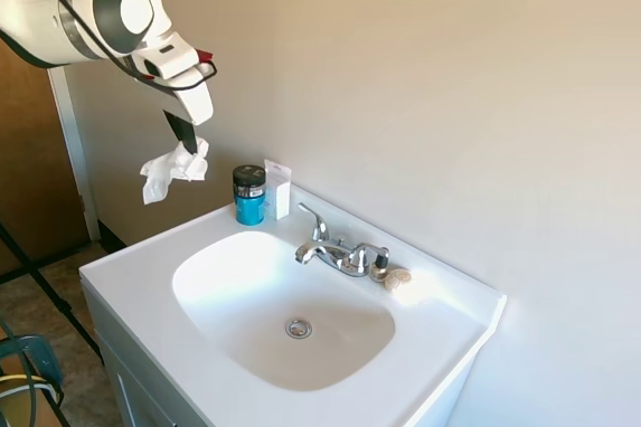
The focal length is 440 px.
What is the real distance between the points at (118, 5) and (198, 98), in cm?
17.0
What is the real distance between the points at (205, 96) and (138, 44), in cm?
12.8
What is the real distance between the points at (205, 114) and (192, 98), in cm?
3.3
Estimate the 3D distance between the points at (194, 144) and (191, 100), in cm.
15.0
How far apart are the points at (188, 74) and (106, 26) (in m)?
0.142
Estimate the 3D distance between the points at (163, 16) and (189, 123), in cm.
17.6
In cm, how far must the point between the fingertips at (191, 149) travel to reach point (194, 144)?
1.6
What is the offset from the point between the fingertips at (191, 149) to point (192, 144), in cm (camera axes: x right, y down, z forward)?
0.5, -0.5, -1.5
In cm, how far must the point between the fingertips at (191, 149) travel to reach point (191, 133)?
3.9
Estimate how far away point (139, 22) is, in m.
0.561
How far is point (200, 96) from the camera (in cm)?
66.6
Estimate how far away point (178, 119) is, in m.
0.745
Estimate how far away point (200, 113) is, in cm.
67.7
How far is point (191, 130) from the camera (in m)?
0.779
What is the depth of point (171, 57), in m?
0.633
